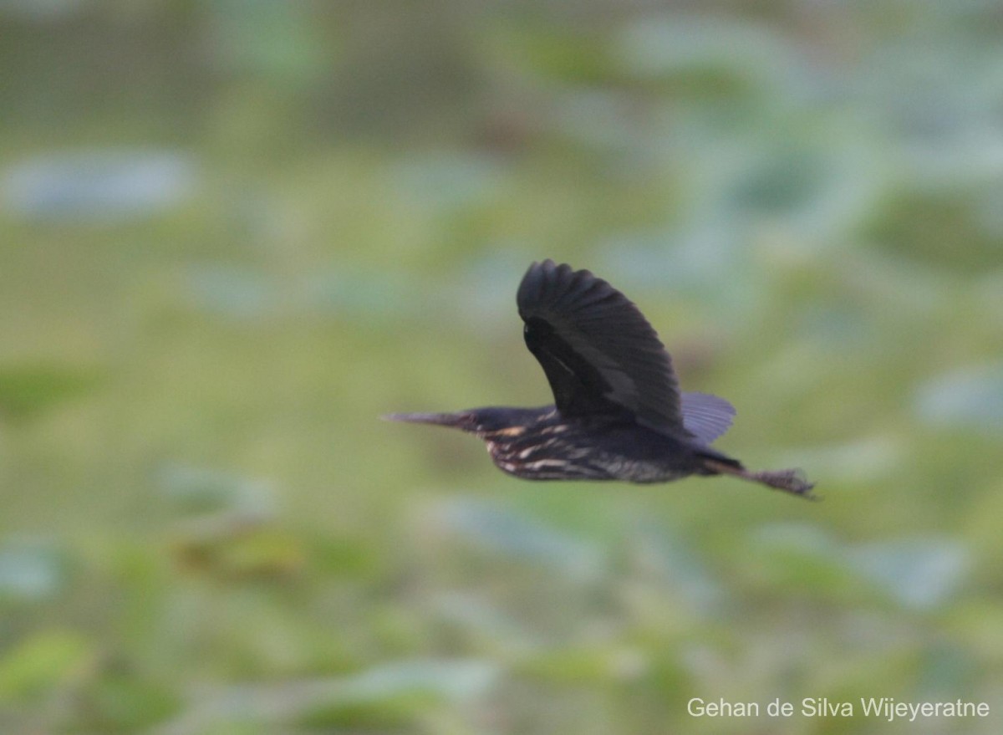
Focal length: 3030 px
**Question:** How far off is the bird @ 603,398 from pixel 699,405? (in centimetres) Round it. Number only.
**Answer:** 27

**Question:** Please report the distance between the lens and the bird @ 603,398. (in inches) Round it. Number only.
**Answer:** 132

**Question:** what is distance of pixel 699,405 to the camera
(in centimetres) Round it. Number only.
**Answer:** 360

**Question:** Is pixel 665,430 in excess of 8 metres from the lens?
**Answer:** no

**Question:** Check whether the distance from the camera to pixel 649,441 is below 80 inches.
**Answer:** no

